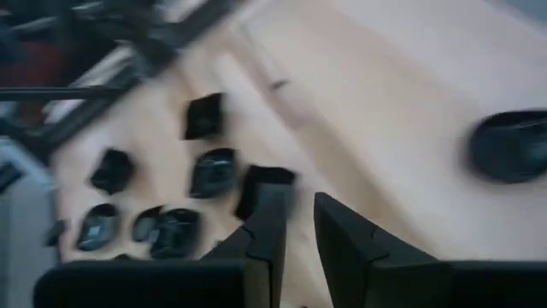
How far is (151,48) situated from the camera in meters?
0.632

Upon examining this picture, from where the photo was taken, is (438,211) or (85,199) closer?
(438,211)

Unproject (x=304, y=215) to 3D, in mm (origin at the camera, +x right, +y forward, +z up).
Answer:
(45, 400, -84)

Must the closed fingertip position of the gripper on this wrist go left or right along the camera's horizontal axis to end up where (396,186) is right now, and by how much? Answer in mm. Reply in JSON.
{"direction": "right", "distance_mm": 155}

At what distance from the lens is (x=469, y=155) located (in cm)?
35.3

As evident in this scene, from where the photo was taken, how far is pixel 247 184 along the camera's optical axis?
434 millimetres

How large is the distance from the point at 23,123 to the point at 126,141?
0.253 m

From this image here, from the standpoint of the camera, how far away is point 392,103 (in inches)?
16.45

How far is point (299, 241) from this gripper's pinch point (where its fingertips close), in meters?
0.298

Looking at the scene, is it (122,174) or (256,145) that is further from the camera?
(122,174)

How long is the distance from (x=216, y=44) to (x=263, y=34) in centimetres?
13.4

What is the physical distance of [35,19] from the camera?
0.384 meters

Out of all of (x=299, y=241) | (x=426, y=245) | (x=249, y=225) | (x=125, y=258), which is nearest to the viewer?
(x=249, y=225)

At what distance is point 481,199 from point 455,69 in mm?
194

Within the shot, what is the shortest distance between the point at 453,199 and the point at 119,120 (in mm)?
694

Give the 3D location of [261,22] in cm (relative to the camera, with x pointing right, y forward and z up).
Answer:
(-2.6, 58.9, 28.7)

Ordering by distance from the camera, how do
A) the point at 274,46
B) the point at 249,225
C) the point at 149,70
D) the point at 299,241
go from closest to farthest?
the point at 249,225 < the point at 299,241 < the point at 274,46 < the point at 149,70

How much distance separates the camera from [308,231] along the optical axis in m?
0.390

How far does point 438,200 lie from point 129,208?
1.731 ft

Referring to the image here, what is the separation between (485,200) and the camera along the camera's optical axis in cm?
33.2

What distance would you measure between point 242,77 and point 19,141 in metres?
0.531

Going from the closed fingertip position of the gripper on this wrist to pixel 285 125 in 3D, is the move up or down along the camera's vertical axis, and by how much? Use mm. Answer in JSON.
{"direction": "up", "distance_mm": 74}

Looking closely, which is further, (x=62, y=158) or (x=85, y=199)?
(x=62, y=158)

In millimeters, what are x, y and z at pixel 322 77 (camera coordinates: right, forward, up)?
(86, 481, 139)

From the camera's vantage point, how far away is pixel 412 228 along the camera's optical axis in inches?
13.69

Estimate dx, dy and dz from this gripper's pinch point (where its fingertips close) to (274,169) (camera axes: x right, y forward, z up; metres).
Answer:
(-0.008, 0.308, -0.001)

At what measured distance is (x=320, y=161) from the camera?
422 millimetres
